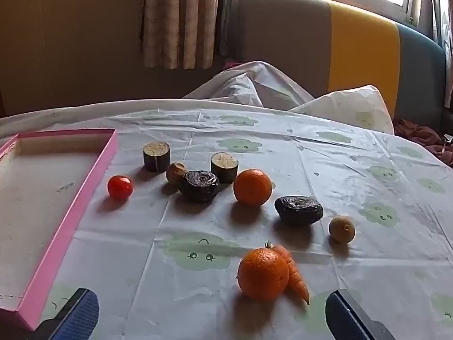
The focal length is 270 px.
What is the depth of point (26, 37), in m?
1.05
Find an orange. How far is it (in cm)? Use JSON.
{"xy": [263, 272], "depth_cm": 18.7}
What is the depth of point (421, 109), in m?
0.99
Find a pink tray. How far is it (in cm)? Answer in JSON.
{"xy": [15, 215], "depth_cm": 25.4}
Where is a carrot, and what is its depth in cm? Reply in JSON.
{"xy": [296, 282], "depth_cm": 20.3}
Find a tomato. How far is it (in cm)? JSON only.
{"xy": [119, 183], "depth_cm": 28.3}
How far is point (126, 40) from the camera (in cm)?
110.5
